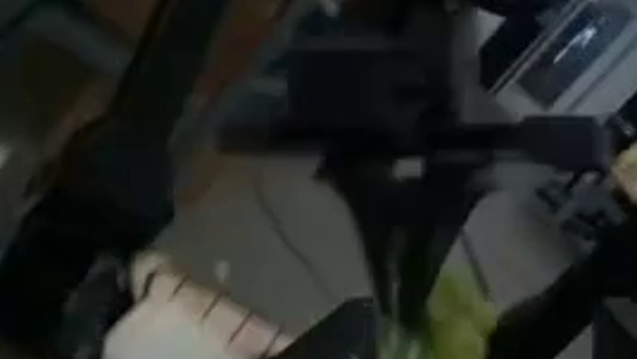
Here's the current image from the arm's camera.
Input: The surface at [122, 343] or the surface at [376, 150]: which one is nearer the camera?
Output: The surface at [376, 150].
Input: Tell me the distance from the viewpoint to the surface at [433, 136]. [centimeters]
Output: Around 32.9 centimetres.
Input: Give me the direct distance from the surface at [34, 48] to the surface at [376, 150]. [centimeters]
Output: Around 232.4 centimetres.
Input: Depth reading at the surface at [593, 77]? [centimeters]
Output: Around 458.6 centimetres.
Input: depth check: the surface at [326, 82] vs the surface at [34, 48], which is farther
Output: The surface at [34, 48].
